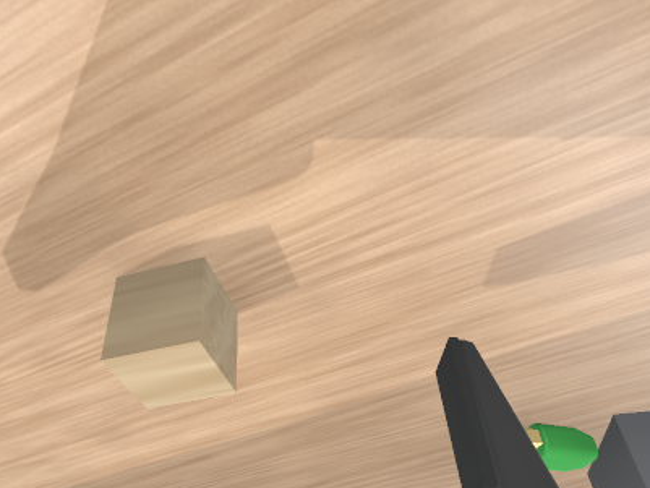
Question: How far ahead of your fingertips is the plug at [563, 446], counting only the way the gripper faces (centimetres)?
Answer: 1cm

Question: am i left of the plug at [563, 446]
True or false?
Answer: true

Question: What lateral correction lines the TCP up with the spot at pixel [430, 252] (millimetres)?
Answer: 48mm to the right

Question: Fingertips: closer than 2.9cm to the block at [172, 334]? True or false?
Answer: true

